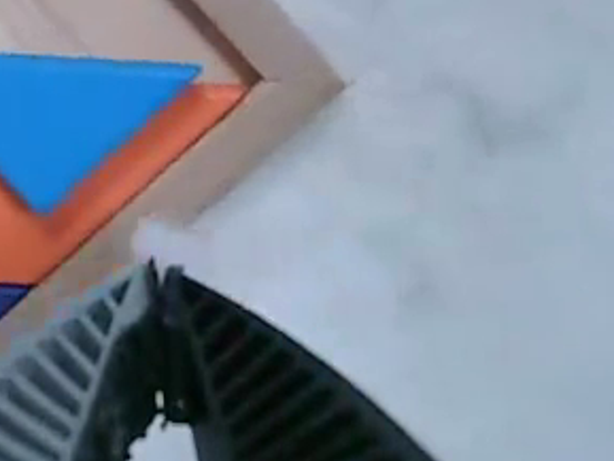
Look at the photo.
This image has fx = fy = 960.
**How far back from the lens is the spot at pixel (11,266)?
A) 29.3 cm
B) 57.1 cm
C) 15.0 cm**
C) 15.0 cm

**How far away does the spot at pixel (92,105) sit from the point where this was shot?
A) 13.6 cm
B) 9.1 cm**
A) 13.6 cm

**From where this photo was taken, how far away is the spot at pixel (58,255)?
A) 15.0 cm
B) 28.1 cm**
A) 15.0 cm

